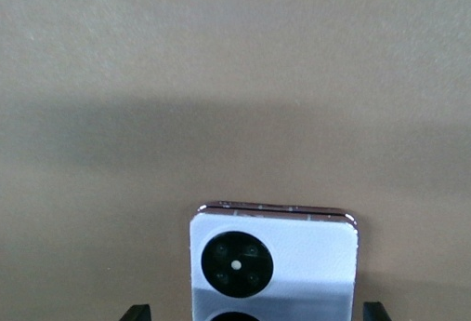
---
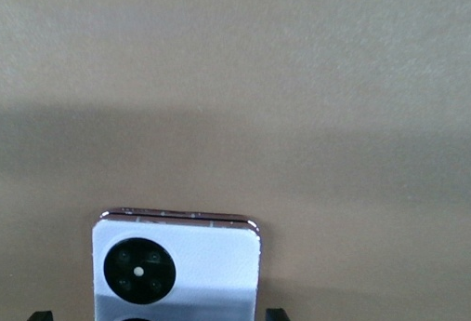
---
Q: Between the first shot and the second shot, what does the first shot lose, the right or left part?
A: right
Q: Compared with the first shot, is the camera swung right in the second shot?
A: yes
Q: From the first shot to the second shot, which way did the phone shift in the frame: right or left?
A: left
